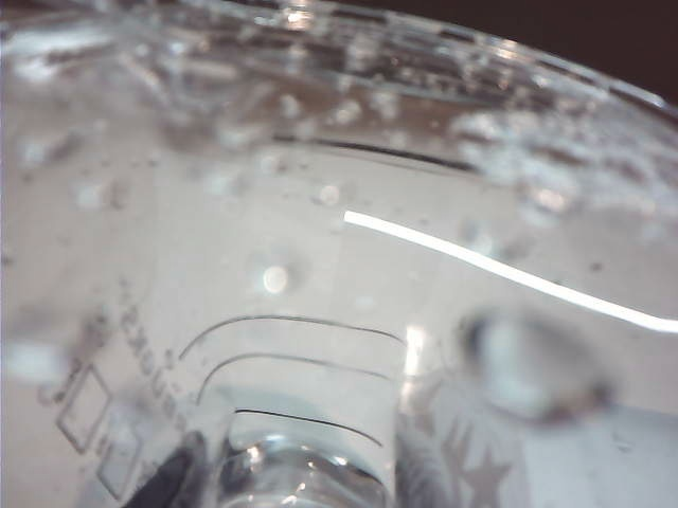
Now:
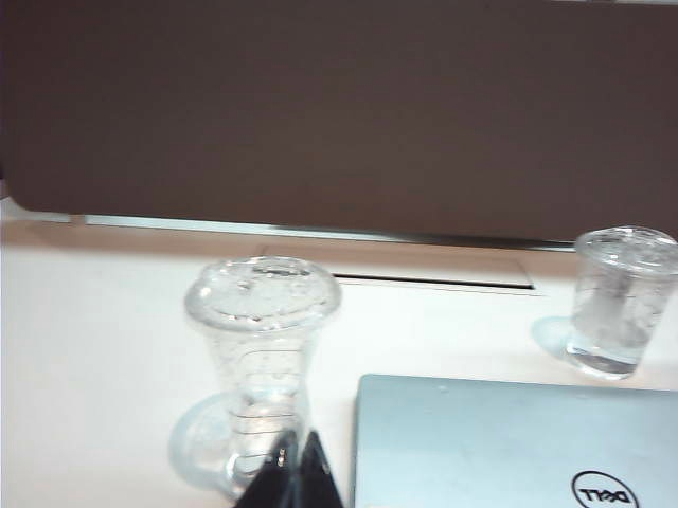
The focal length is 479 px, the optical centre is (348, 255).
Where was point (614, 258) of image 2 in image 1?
out of view
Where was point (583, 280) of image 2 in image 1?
out of view
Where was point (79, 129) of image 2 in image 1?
out of view
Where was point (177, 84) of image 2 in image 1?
out of view
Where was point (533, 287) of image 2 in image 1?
out of view
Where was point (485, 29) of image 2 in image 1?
out of view
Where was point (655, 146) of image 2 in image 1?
out of view
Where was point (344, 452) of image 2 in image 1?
out of view
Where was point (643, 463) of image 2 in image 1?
out of view
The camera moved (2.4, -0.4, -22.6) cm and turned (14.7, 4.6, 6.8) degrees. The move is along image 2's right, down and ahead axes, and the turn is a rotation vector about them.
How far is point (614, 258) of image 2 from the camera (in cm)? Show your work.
In image 1: out of view, so can't triangulate
Estimated depth ~ 42.8 cm
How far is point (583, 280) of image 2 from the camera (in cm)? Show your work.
In image 1: out of view, so can't triangulate
Estimated depth ~ 45.7 cm
